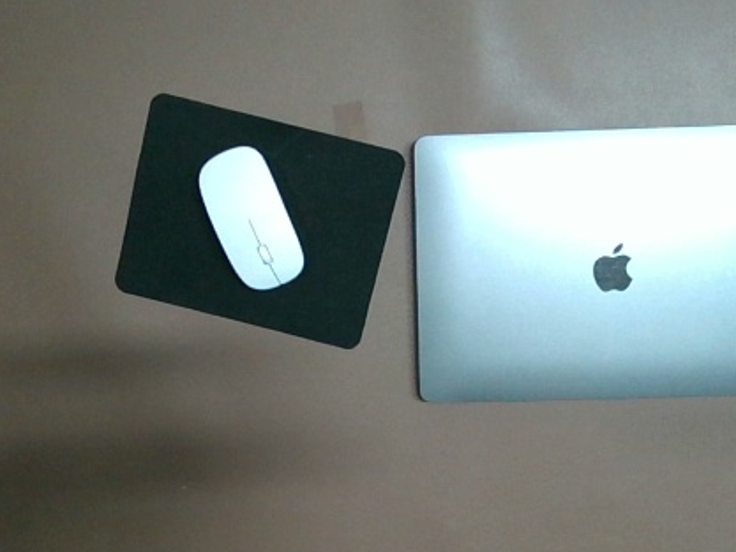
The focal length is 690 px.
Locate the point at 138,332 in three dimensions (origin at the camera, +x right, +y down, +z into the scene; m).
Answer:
(-0.190, 0.047, 0.562)

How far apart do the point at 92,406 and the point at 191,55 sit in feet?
0.979

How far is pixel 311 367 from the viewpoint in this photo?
1.835 ft

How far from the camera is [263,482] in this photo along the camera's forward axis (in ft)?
1.863

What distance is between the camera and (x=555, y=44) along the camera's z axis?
53.5 cm

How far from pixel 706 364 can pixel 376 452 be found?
27.5 cm

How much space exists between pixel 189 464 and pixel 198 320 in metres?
0.125

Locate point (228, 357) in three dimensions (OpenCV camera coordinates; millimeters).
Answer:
(-115, 68, 561)

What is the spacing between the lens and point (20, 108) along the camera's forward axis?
551 millimetres

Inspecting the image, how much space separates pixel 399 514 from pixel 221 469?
0.156 m

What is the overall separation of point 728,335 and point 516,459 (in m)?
0.194

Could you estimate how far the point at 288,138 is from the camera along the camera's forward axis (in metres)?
0.546

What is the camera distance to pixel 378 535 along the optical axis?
568 mm

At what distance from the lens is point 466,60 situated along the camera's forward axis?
0.538m

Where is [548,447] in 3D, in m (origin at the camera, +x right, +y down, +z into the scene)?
(0.149, 0.142, 0.558)

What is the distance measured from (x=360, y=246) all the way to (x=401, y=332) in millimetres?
77

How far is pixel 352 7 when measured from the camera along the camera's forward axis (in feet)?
1.765

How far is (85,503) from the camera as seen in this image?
574 millimetres
